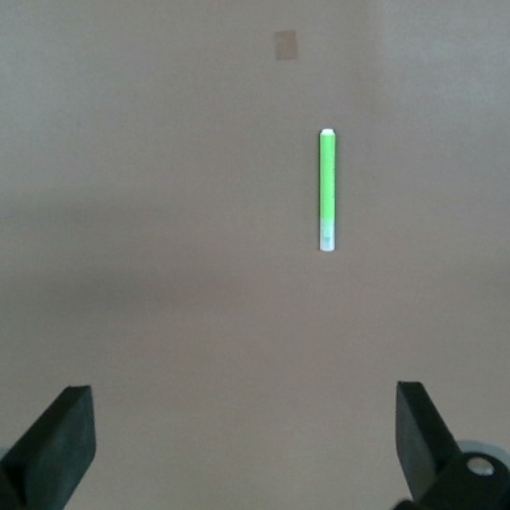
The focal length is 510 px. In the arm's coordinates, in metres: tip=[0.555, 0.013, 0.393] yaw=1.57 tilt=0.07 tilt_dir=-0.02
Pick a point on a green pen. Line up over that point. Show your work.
Green pen: at (326, 137)
Where the gripper would land: (270, 197)
Error right in the picture ≈ 0.061 m
Error up in the picture ≈ 0.063 m
Picture right, in the arm's axes = (cos(yaw), sin(yaw)) = (cos(1.57), sin(1.57)) = (0.001, 1.000)
Picture up, in the arm's axes = (-sin(yaw), cos(yaw)) = (-1.000, 0.001)
Move = error right × picture right + error up × picture up = 0.061 × (0.001, 1.000) + 0.063 × (-1.000, 0.001) = (-0.063, 0.061) m
Goal = tip + move = (0.555, 0.013) + (-0.063, 0.061) = (0.492, 0.074) m
Distance to move = √((-0.063)² + 0.061²) = 0.088 m
Lined up before the move (within 0.02 m)? 0.088 ≥ 0.02, so no
